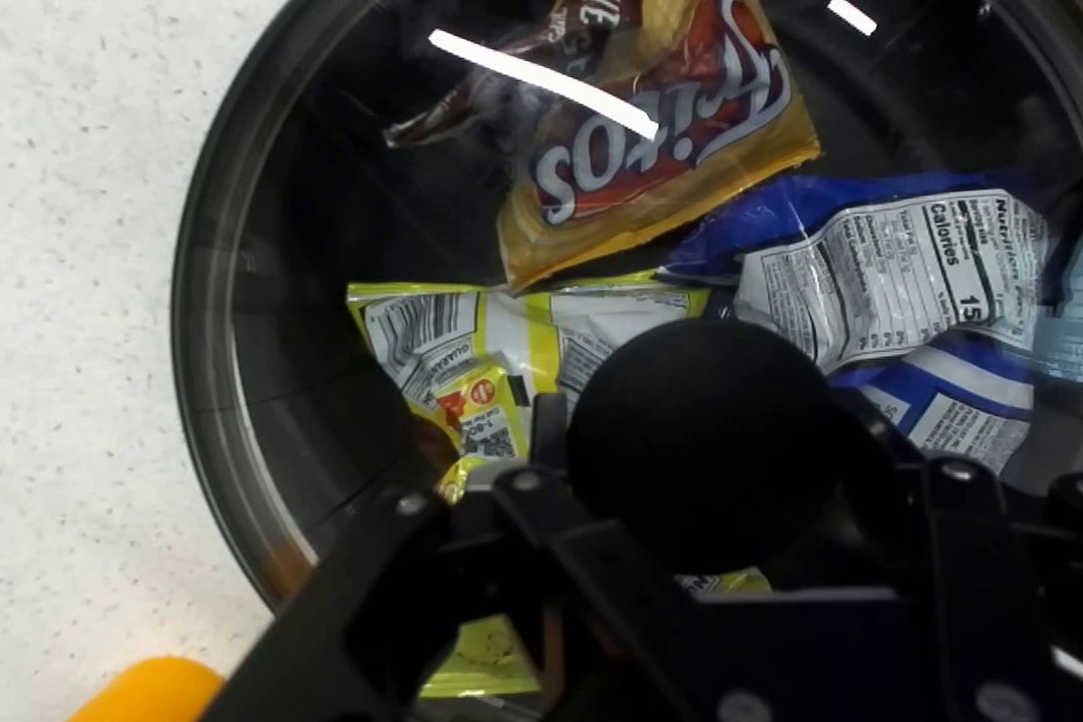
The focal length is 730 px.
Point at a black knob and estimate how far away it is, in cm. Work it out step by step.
Position in the image: (702, 441)
Edge pixels: (604, 363), (815, 518)
Span in pixels = √((815 - 604)² + (518 - 363)²) = 262 px
Actual span ≈ 5.3 cm
Distance = focal length × actual span / span in pixels = 730 × 5.3 / 262 = 14.8 cm
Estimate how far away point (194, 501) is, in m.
0.29
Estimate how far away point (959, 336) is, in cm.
21.8
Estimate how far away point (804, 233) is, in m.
0.23
